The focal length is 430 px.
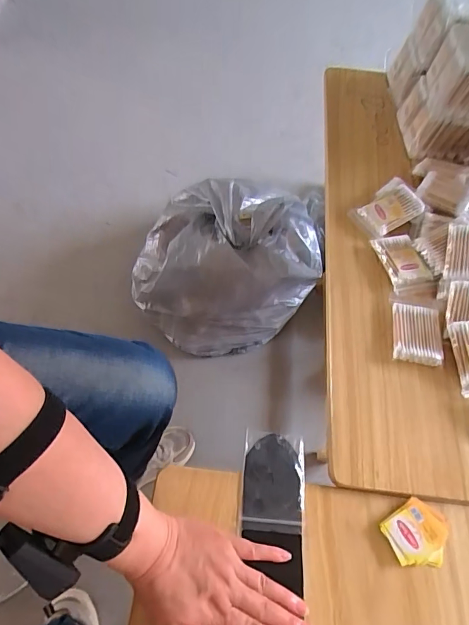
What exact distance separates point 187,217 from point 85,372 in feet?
2.240

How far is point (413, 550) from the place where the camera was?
1.358 ft

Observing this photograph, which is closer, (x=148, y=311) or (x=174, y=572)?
(x=174, y=572)

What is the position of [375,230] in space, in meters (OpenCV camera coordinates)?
(0.200, -0.116, 0.618)

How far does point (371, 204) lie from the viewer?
24.96 inches

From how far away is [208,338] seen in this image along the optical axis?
103.5 cm

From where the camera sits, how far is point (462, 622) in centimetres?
39.4

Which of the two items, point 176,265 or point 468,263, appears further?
point 176,265

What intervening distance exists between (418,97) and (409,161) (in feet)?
0.325

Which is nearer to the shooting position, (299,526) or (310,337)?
(299,526)

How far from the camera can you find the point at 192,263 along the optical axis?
3.041 ft

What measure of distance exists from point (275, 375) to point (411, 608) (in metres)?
0.692

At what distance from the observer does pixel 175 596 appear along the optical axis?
0.350 meters

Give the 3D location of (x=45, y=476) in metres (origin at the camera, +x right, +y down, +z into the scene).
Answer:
(-0.117, 0.101, 0.257)

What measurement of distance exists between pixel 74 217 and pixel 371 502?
1265mm

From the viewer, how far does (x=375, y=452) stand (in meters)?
0.464

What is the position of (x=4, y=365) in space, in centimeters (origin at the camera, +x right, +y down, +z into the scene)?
(-13.1, 3.0, 23.8)

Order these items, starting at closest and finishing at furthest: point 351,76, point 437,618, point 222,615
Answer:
point 222,615, point 437,618, point 351,76

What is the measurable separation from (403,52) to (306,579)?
850mm

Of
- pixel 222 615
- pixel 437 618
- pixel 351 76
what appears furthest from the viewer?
pixel 351 76

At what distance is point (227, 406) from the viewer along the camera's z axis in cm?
109.1

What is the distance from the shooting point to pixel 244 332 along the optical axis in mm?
1043

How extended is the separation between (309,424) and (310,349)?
18.3 centimetres
